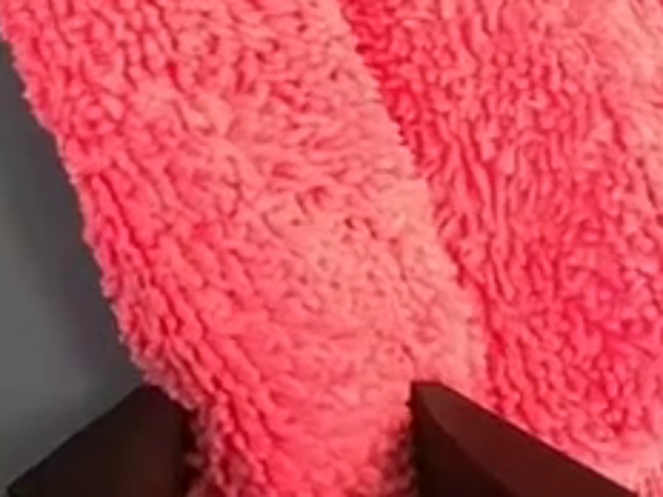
* **pixel <155, 144> depth:** 10.4 cm
* **pixel <132, 349> camera range:** 10.1 cm
* **more remote of pixel <590, 258> and pixel <170, 167>:** Pixel <590, 258>
* **camera depth of pixel <332, 24>:** 11.8 cm
* **deeper object, pixel <355, 152> vs pixel <124, 455>:** Pixel <355, 152>
* **distance between pixel <590, 258> and pixel <155, 144>:** 6.1 cm
